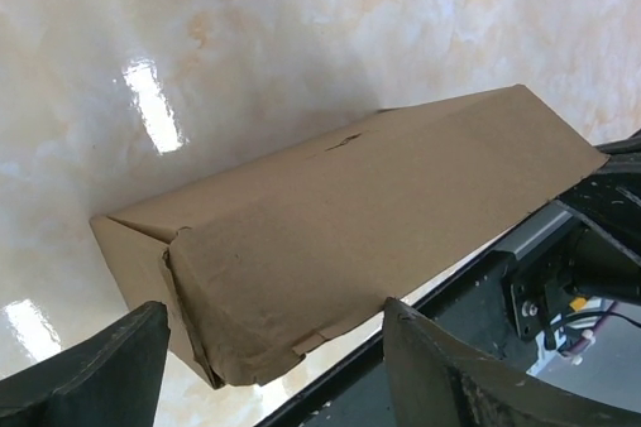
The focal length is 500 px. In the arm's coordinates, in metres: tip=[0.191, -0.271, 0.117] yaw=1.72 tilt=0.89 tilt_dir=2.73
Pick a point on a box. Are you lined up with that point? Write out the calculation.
Box: at (276, 254)
Where the gripper would land if it went straight down: (272, 313)
Offset right in the picture ≈ 0.002 m
Offset up in the picture ≈ 0.018 m
Picture right, in the arm's axes = (cos(yaw), sin(yaw)) = (cos(1.72), sin(1.72)) = (-0.149, 0.989)
Picture up, in the arm's axes = (-sin(yaw), cos(yaw)) = (-0.989, -0.149)
Move = offset right × picture right + offset up × picture up = 0.002 × (-0.149, 0.989) + 0.018 × (-0.989, -0.149) = (-0.018, -0.001) m
Target = tip + move = (0.191, -0.271) + (-0.018, -0.001) = (0.173, -0.272) m
Distance to move = √((-0.018)² + (-0.001)²) = 0.018 m
Lined up (within 0.02 m)? 0.018 < 0.02, so yes
